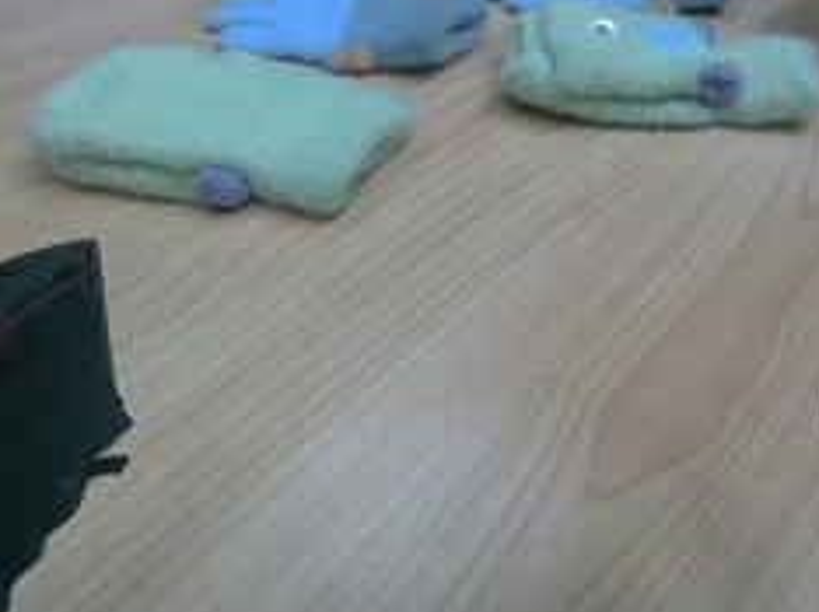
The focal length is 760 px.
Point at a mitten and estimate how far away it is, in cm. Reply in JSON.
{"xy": [183, 124], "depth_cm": 23.4}
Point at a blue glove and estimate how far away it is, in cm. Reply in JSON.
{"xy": [348, 26], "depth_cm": 31.9}
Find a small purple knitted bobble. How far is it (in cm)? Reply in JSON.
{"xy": [225, 190], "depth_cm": 22.4}
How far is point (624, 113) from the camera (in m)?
0.267
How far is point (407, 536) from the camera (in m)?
0.141
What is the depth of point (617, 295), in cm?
19.7
